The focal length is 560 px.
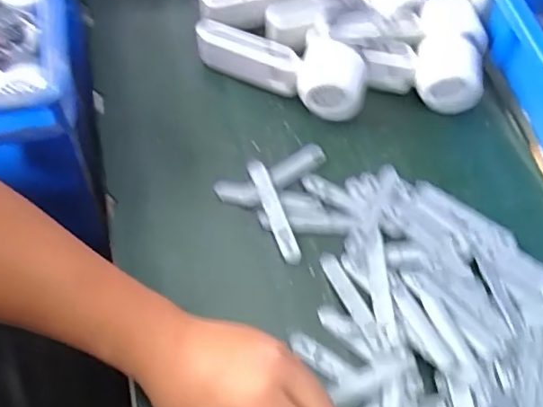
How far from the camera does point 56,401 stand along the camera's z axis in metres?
0.524

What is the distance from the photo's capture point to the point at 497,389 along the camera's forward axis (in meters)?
0.419

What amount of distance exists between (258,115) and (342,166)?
102mm

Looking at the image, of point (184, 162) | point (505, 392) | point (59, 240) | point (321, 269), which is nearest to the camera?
point (59, 240)

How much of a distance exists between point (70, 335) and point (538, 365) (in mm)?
344

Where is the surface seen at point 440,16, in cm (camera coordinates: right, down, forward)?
(17.3, -19.1, 57.4)

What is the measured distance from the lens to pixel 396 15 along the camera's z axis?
22.52 inches

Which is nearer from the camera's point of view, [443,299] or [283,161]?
[443,299]

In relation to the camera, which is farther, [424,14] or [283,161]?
[424,14]

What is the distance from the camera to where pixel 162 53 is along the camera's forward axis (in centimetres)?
60.0

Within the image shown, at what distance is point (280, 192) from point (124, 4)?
0.965 ft

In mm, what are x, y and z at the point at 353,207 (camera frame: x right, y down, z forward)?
(74, 4, 503)

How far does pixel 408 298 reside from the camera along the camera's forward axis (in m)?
0.462

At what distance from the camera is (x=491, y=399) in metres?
0.414

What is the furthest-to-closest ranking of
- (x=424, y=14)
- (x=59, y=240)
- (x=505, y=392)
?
1. (x=424, y=14)
2. (x=505, y=392)
3. (x=59, y=240)

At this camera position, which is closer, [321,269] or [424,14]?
[321,269]

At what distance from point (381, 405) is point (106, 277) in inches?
8.83

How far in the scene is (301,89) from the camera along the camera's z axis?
20.87 inches

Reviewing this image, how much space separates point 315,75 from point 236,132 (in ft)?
0.308

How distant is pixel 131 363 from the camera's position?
35.9 centimetres

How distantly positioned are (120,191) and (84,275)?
160 mm

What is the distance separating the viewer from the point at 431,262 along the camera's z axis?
477 mm

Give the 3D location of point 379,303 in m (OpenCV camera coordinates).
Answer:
(0.089, 0.082, 0.459)
